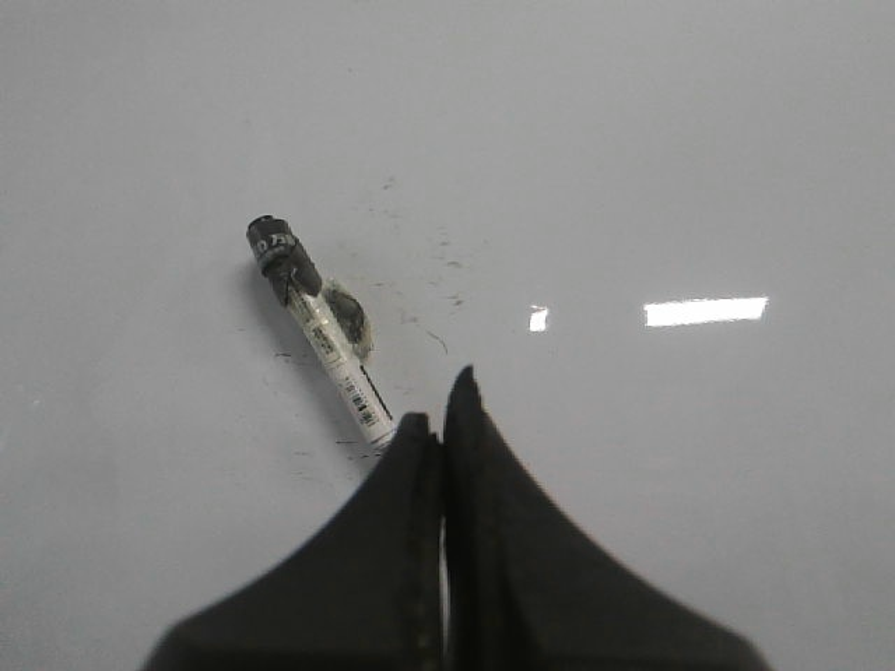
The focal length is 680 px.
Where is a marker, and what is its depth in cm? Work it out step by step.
Pixel: (309, 297)
Endpoints: (264, 215), (392, 419)
Size in the image = sqrt((392 - 264)**2 + (419 - 215)**2) = 241 px
Real size ~ 10.9 cm
Distance from the camera = focal length * real size / size in the image = 680 * 10.9 / 241 = 30.8 cm
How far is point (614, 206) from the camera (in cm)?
33.1
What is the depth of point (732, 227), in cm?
32.6
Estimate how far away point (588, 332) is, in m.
0.324
